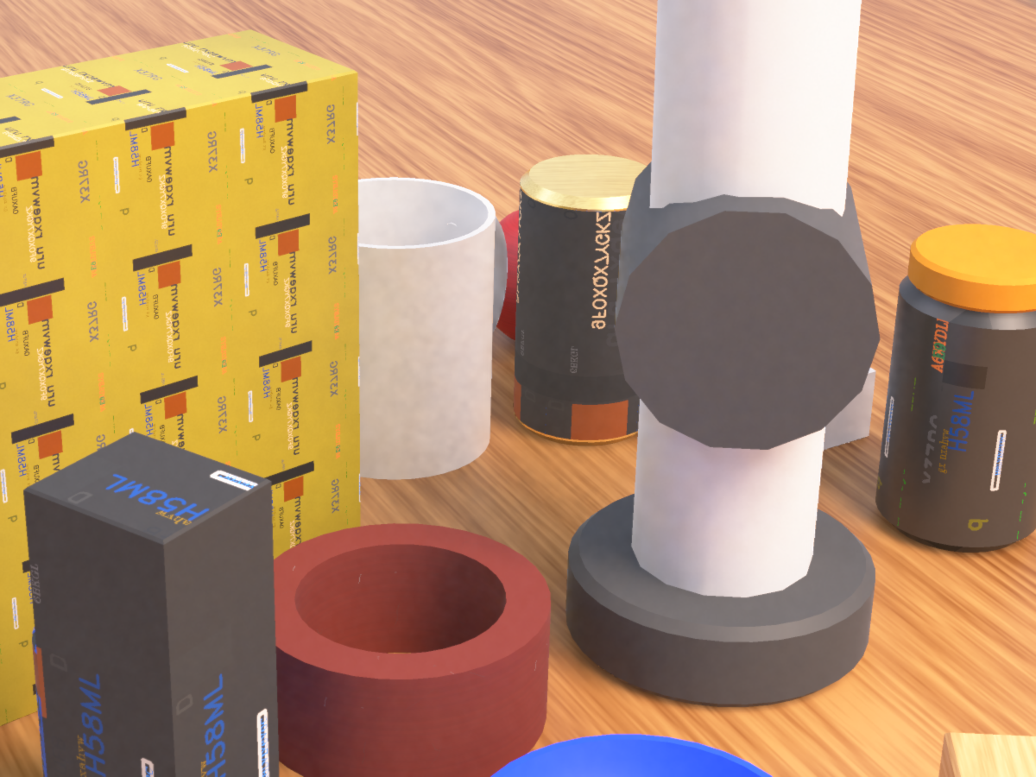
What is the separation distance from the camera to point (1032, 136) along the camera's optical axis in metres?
1.41

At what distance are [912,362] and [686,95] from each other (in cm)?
20.5

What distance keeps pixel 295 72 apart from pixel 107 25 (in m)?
0.87

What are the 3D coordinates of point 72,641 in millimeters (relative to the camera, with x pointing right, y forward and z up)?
(-115, 543, -65)

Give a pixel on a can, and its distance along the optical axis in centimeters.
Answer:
[572, 301], 94.2 centimeters

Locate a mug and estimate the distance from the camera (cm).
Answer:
[426, 325], 91.2 cm

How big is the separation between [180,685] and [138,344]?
237 mm

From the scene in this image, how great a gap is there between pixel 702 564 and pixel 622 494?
0.500 feet

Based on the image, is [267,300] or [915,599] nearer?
[267,300]

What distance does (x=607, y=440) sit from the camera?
3.191ft

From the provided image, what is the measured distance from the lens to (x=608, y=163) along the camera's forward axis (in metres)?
0.96

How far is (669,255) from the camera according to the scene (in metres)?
0.72

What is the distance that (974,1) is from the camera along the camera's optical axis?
5.643 feet

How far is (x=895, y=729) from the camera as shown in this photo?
30.52 inches

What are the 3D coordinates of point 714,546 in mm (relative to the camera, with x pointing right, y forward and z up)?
(73, 781, -59)

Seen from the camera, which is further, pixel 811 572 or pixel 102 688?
pixel 811 572

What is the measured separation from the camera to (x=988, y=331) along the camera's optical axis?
845 millimetres

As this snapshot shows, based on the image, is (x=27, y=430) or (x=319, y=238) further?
(x=319, y=238)

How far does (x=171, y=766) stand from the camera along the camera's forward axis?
53.8 cm
